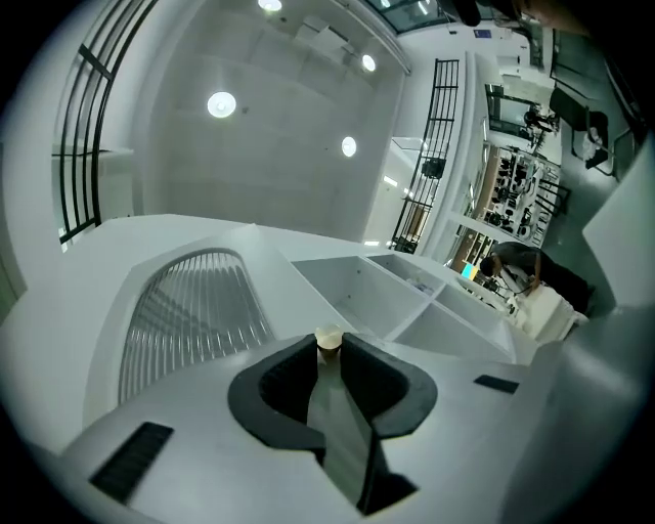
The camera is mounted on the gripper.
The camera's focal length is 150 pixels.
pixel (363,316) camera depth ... 64 centimetres
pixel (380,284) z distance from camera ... 57 centimetres
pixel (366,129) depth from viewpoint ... 407 centimetres
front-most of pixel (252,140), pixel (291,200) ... Pixel (252,140)
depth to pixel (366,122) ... 393 centimetres
